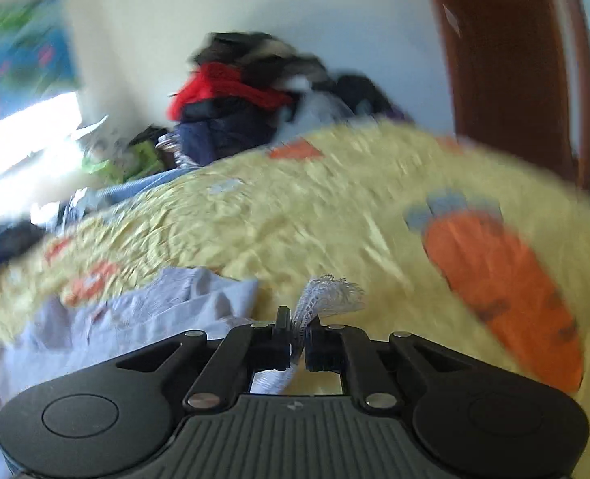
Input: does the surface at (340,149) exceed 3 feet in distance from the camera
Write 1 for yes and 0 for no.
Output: 0
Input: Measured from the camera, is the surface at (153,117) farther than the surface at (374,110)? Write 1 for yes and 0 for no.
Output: 1
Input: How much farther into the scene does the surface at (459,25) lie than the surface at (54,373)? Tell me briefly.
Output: With the surface at (54,373) set to zero depth, the surface at (459,25) sits at 3.4 feet.
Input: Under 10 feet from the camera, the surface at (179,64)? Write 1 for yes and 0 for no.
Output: 1
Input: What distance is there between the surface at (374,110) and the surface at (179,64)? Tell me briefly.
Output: The distance separating the surface at (374,110) and the surface at (179,64) is roughly 5.4 feet.
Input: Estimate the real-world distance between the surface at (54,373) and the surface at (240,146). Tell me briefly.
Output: The real-world distance between the surface at (54,373) and the surface at (240,146) is approximately 4.5 feet.
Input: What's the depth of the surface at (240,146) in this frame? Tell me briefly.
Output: The range from the camera to the surface at (240,146) is 4.8 feet.
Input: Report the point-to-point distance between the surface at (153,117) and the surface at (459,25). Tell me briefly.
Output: The straight-line distance between the surface at (153,117) and the surface at (459,25) is 8.4 feet.
